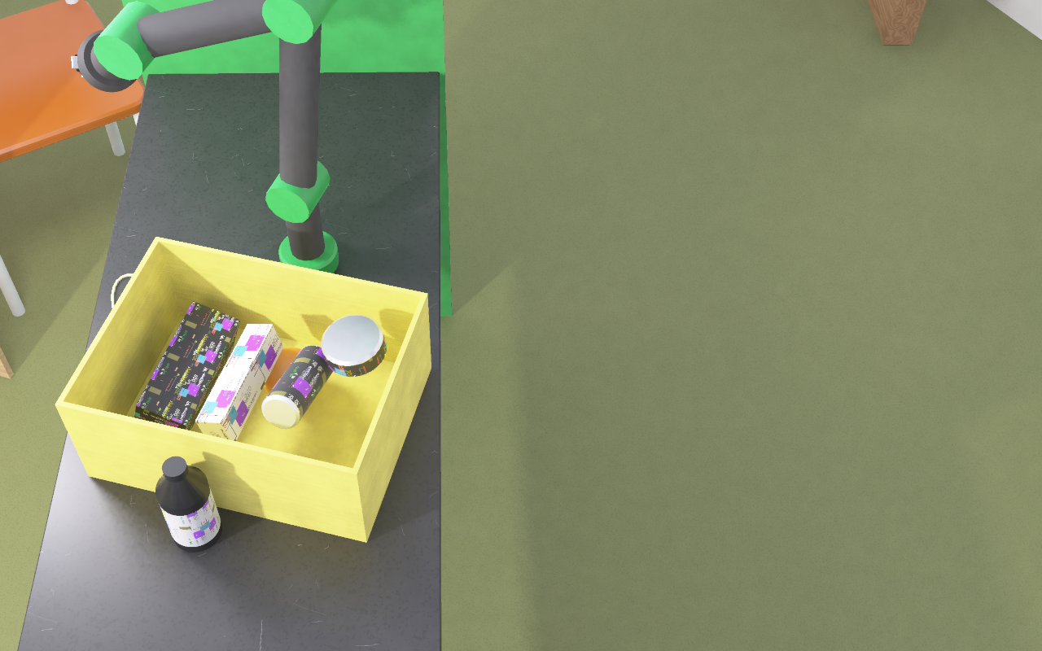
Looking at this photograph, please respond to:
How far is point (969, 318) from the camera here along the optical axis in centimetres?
281.4

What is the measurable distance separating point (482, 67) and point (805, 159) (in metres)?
0.903

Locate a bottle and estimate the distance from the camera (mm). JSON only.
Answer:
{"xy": [188, 505], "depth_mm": 1520}

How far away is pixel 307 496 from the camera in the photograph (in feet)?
5.131

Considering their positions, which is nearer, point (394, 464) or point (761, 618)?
point (394, 464)

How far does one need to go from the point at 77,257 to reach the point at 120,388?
1.280m

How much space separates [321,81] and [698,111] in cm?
133.5

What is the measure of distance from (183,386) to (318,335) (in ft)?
0.716

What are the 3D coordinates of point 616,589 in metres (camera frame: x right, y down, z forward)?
(0.185, 0.511, 2.361)

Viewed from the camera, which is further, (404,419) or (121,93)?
(121,93)

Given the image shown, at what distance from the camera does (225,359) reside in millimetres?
1788

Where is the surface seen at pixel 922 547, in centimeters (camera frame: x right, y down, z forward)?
(80.2, 44.3, 243.7)

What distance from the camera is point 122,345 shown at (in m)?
1.677

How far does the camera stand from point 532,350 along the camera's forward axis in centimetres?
272.2

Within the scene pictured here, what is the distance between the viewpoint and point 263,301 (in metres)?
1.769

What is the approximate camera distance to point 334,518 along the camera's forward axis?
5.224 ft

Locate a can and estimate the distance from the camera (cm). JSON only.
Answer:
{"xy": [296, 388], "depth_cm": 159.1}

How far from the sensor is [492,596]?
2.346m

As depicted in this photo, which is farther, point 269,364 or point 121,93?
point 121,93
